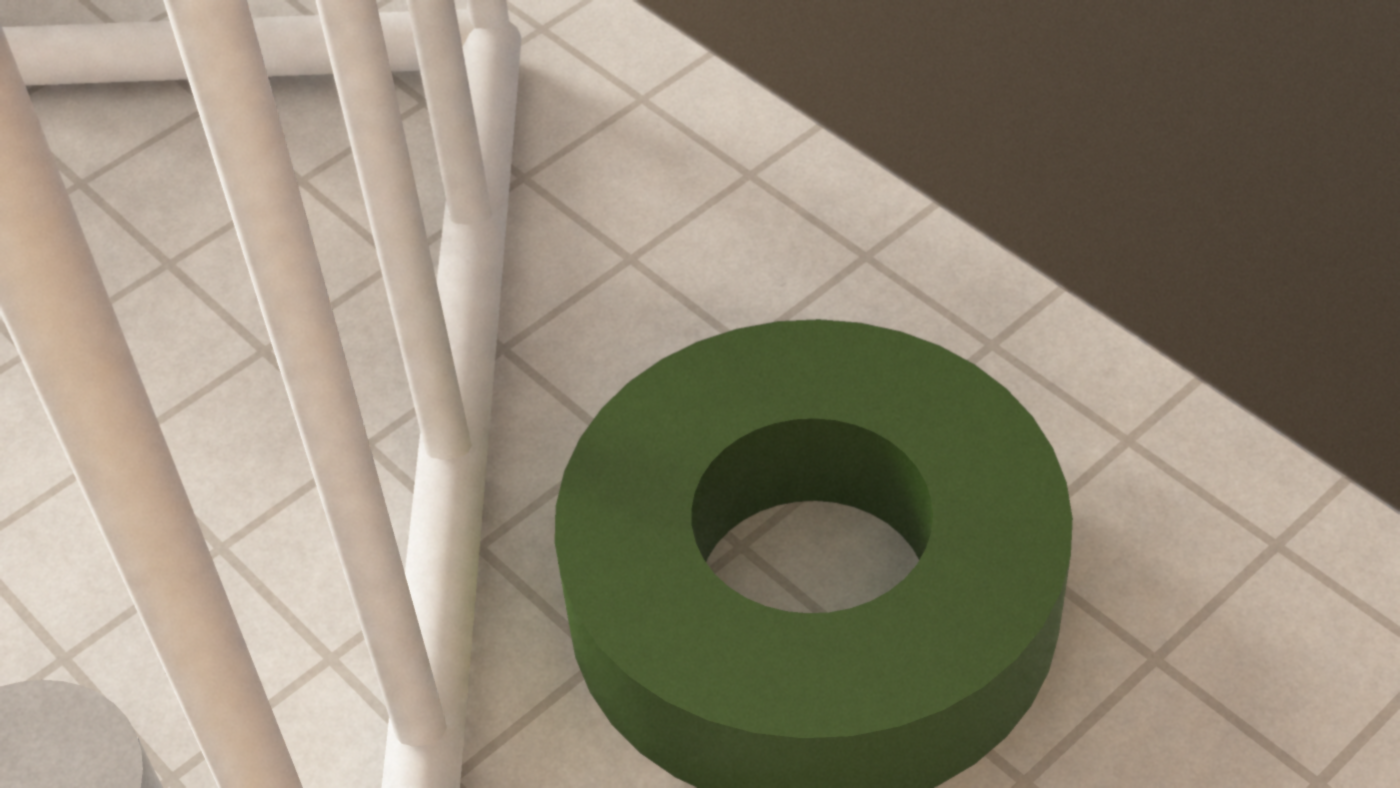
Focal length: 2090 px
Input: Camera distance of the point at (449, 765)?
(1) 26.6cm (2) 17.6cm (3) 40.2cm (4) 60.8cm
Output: 1
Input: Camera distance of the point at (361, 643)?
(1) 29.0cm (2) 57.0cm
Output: 1
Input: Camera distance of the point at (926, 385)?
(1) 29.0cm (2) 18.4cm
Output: 1
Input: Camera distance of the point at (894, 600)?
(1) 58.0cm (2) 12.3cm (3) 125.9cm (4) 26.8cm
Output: 4
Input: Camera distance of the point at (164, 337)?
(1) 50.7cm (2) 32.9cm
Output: 2
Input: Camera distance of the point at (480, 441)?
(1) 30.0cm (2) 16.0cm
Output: 1
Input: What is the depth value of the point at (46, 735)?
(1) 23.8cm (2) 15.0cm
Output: 1
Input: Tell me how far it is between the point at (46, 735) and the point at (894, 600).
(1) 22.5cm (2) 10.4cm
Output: 2
